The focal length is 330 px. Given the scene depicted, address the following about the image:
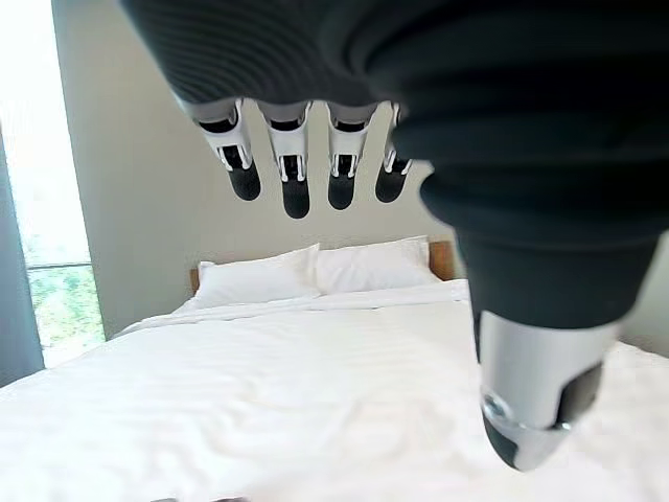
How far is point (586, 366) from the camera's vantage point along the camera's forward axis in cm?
7.2

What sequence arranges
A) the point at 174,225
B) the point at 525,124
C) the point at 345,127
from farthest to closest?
the point at 174,225, the point at 345,127, the point at 525,124

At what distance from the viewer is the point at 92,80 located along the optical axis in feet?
4.446

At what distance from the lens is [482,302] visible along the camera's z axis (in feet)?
0.248

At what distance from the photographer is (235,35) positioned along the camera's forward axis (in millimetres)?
65

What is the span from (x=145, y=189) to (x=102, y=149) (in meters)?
0.260

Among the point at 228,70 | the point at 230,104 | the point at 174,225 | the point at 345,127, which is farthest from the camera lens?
the point at 174,225

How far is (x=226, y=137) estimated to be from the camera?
137 mm

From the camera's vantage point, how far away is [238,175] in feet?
0.543

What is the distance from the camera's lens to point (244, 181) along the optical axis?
6.74 inches

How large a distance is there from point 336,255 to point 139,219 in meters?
0.904

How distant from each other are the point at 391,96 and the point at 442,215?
0.081 feet

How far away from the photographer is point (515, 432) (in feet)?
0.277

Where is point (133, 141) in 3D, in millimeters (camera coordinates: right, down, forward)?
(-858, -527, 1352)

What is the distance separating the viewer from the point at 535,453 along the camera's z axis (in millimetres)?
86

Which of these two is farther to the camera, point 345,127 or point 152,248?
point 152,248

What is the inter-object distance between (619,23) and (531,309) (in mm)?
48

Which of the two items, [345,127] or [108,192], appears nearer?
[345,127]

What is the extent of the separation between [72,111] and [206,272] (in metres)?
1.018

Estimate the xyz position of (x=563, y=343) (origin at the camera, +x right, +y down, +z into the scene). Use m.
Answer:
(0.046, 0.015, 0.069)

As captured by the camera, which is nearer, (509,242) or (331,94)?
(509,242)

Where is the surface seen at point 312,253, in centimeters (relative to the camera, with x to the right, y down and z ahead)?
(-9.8, -5.3, 107.2)

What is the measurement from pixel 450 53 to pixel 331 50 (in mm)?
25
